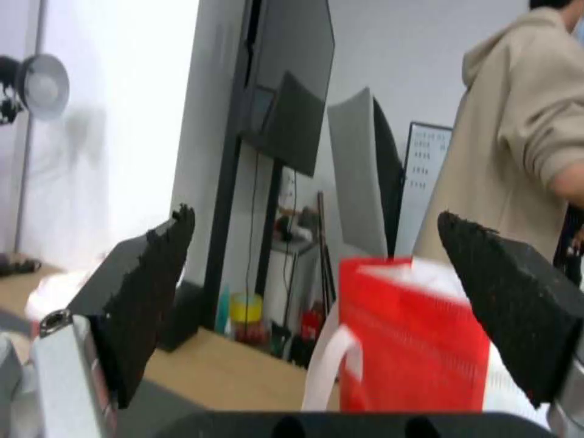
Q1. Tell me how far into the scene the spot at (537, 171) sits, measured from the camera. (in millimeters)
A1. 638 mm

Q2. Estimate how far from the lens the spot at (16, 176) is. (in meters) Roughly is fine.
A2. 0.91 m

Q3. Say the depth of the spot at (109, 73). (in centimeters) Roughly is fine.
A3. 84 cm

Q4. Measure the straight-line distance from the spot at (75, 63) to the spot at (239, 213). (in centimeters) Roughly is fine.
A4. 61 cm

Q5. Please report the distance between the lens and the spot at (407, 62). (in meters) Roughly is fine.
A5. 2.53 m

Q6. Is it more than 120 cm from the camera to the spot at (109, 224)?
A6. No

